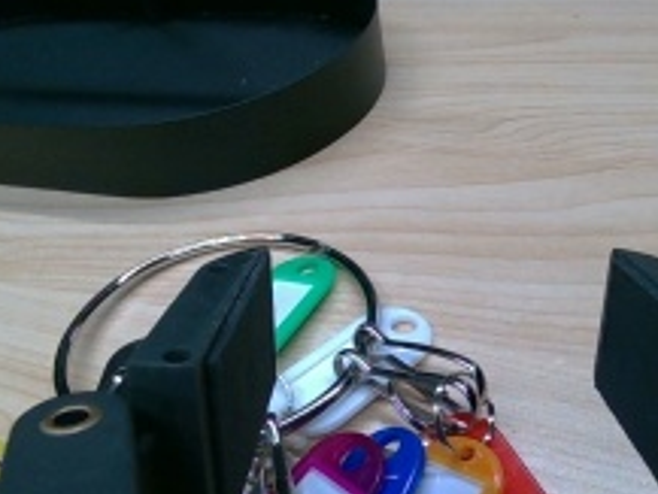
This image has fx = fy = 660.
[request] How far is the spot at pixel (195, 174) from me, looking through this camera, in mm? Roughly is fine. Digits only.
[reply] 236
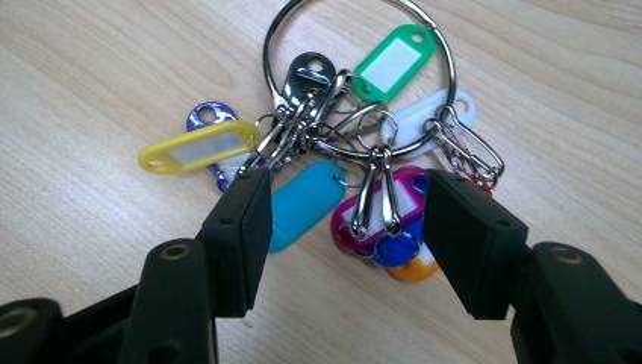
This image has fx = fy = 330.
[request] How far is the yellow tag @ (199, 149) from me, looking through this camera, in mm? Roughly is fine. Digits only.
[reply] 124
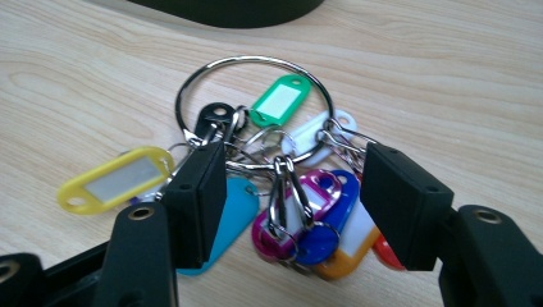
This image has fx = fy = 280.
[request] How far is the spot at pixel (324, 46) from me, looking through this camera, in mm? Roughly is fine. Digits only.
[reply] 190
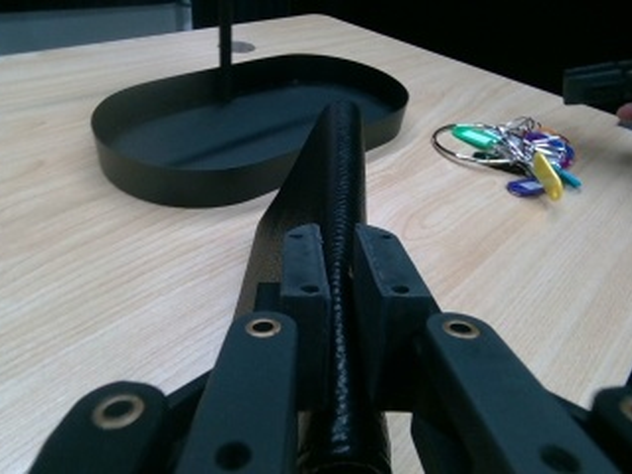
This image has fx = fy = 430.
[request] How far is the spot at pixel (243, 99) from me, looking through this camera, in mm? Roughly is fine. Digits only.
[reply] 427
